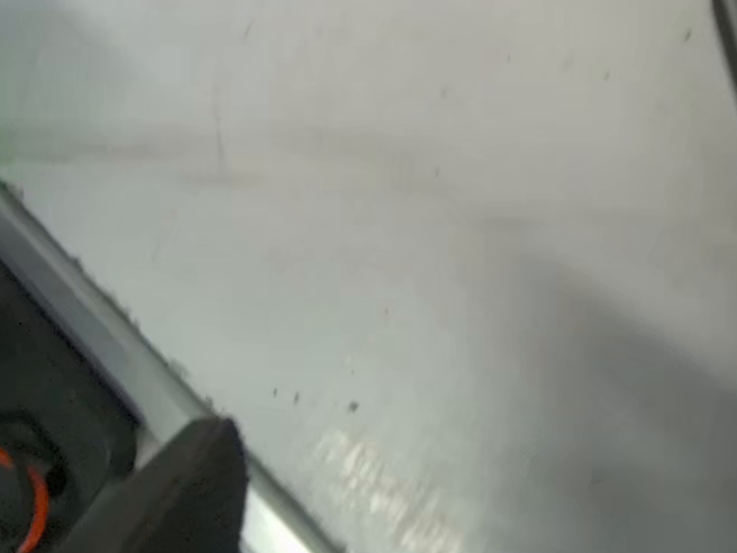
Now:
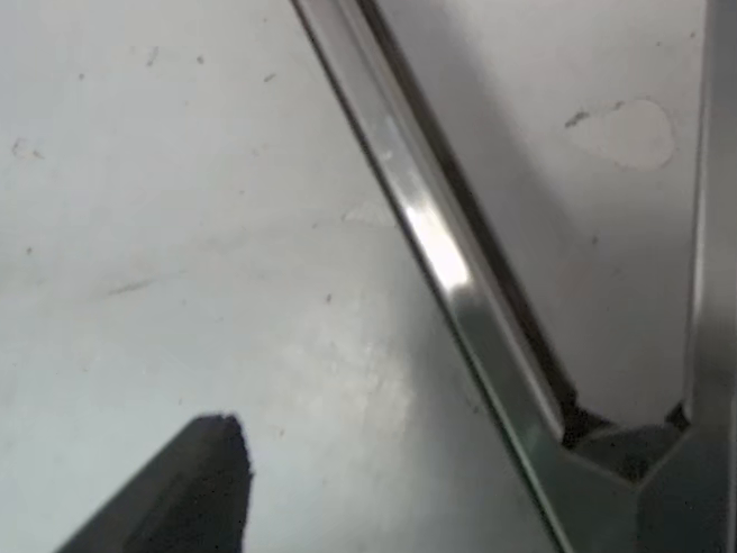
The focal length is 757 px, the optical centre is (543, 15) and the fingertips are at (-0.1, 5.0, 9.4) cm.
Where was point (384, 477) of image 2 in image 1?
[691, 441]
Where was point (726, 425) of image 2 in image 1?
out of view
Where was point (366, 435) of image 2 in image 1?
[685, 401]
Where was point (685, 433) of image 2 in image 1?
out of view
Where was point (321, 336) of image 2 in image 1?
[662, 312]
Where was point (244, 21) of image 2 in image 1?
[647, 59]
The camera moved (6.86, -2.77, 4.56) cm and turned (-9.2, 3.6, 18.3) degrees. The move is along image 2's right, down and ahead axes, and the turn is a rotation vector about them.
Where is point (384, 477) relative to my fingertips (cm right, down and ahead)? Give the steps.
Match in image 1: (691, 441)
Lens distortion: small
Without the rotation = (691, 441) rotated by (9.2, -3.6, -18.3) degrees = (732, 237)
Disparity in x = 732 - 384 = 348 px
Pixels from centre = 732 - 543 = 189 px
Depth = (focal length * move right - pixels from centre * move ahead) / disparity = (757 * 6.86 - 189 * 4.56) / 348 = (5193.02 - 861.84) / 348 = 4331.18 / 348 = 12.4 cm
Right of the camera ≈ -2.6 cm
Down from the camera ≈ 7.1 cm
Offset = (right, down, depth) - fingertips = (-2.6, 7.1, 12.4) - (-0.1, 5.0, 9.4) = (-2.5, 2.1, 3.0) cm
Is that point where the fingertips would close? no
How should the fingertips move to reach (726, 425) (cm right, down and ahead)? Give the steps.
Match in image 1: out of view, so can't triangulate
Depth by eye ≈ 10.1 cm
Right of the camera ≈ 2.4 cm
Down from the camera ≈ 5.1 cm
Offset = (right, down, depth) - fingertips = (2.4, 5.1, 10.1) - (-0.1, 5.0, 9.4) = (2.5, 0.1, 0.7) cm
Is that point where the fingertips would close? maybe
